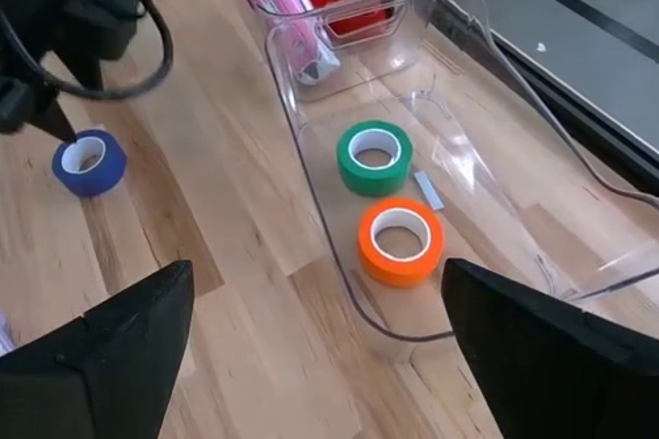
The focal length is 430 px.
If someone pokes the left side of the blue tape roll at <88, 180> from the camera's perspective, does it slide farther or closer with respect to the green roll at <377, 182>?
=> closer
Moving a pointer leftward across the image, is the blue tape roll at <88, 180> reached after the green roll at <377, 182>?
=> yes
